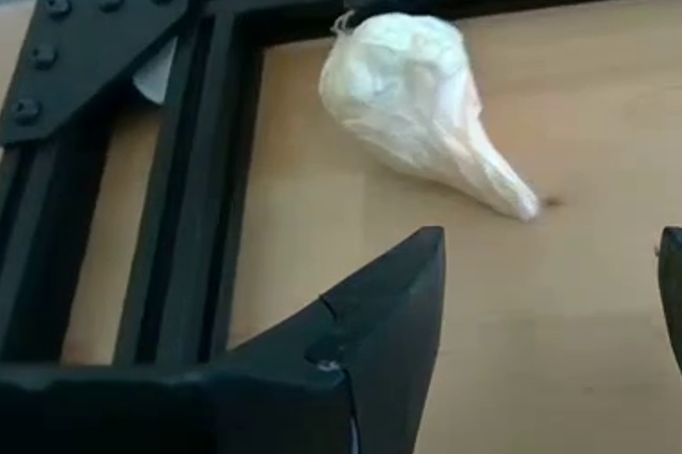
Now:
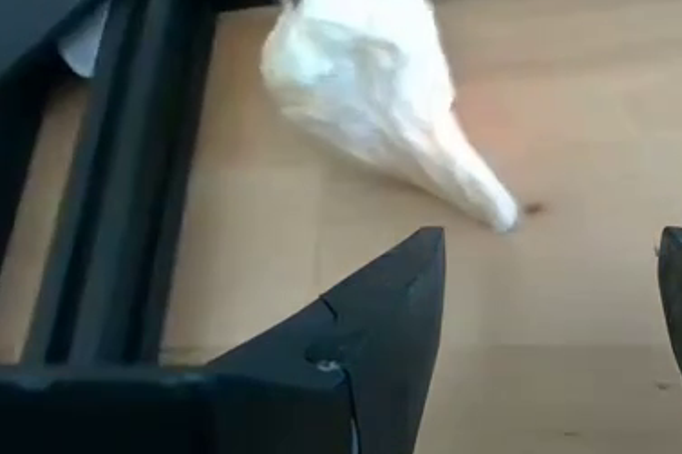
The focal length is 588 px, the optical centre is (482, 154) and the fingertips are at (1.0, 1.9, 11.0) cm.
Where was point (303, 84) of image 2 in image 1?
[360, 99]
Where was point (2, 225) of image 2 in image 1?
[81, 236]
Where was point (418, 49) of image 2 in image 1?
[453, 70]
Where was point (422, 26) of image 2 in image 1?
[455, 51]
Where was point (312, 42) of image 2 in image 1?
[367, 64]
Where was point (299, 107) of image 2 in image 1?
[357, 119]
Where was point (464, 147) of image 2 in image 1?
[491, 151]
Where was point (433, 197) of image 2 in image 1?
[463, 194]
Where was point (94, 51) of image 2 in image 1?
[165, 81]
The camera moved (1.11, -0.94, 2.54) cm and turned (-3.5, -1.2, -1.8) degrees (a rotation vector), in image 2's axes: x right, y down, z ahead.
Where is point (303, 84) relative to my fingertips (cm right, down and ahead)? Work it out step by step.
Match in image 1: (360, 99)
Lens distortion: small
With the camera's turn undone = (360, 99) rotated by (3.5, 1.2, 1.8) degrees = (374, 59)
Shift in x = 374 - 303 = 71 px
Pixels from centre = 374 - 482 = -108 px
Depth = (focal length * move right - pixels from centre * move ahead) / shift = (588 * 1.11 - (-108) * 2.54) / 71 = (652.68 - (-274.32)) / 71 = 927 / 71 = 13.1 cm
Right of the camera = (x - centre x) * depth / focal length = (303 - 482) * 13.1 / 588 = -4.0 cm
Down from the camera = (y - centre y) * depth / focal length = (84 - 154) * 13.1 / 588 = -1.6 cm
From the fingertips = (right, down, depth) - fingertips = (-4.0, -1.6, 13.1) - (1.0, 1.9, 11.0) = (-5.0, -3.5, 2.1) cm
Between the fingers? no
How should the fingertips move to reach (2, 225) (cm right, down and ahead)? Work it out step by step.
Match in image 1: (81, 236)
Lens distortion: small
With the camera's turn undone = (81, 236) rotated by (3.5, 1.2, 1.8) degrees = (99, 187)
Shift in x = 99 - 2 = 97 px
Pixels from centre = 99 - 482 = -383 px
Depth = (focal length * move right - pixels from centre * move ahead) / shift = (588 * 1.11 - (-383) * 2.54) / 97 = (652.68 - (-972.82)) / 97 = 1625.5 / 97 = 16.8 cm
Right of the camera: about -13.9 cm
Down from the camera: about 2.1 cm
From the fingertips = (right, down, depth) - fingertips = (-13.9, 2.1, 16.8) - (1.0, 1.9, 11.0) = (-14.9, 0.2, 5.8) cm
Between the fingers? no
